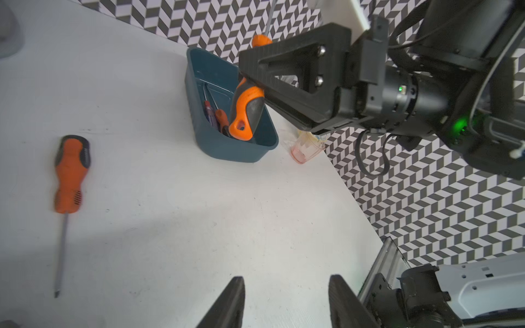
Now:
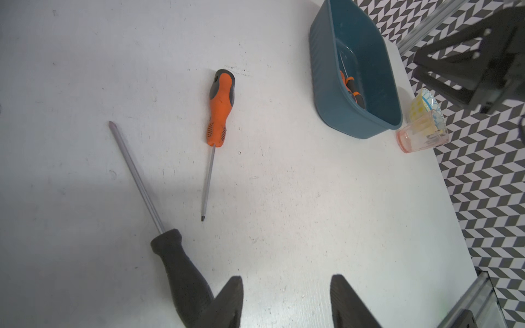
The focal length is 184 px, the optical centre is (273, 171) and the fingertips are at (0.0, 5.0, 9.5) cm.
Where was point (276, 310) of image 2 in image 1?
out of view
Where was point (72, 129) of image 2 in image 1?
out of view
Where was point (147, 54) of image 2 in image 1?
out of view
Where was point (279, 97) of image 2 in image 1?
[155, 146]
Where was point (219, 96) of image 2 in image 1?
[64, 162]
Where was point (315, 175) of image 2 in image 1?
[208, 206]
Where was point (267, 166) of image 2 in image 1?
[147, 214]
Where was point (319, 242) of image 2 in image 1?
[221, 267]
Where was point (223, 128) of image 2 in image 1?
[76, 192]
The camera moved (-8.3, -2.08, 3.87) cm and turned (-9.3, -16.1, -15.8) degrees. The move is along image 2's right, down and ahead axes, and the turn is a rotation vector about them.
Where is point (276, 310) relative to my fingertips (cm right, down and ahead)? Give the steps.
Same point in image 1: out of view, so can't triangulate
Estimated depth ≈ 18.8 cm
Right of the camera ≈ 0.2 cm
Down from the camera ≈ 13.2 cm
Offset = (right, down, depth) − fingertips = (0.2, 13.2, 18.8) − (0.0, 5.0, 9.5) = (0.2, 8.2, 9.3) cm
Between the fingers? no
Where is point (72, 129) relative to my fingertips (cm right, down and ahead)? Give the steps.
Same point in image 1: out of view, so can't triangulate
Estimated depth ≈ 14.7 cm
Right of the camera ≈ -16.2 cm
Down from the camera ≈ -3.2 cm
Offset = (right, down, depth) − fingertips = (-16.2, -3.2, 14.7) − (0.0, 5.0, 9.5) = (-16.2, -8.2, 5.2) cm
Between the fingers? no
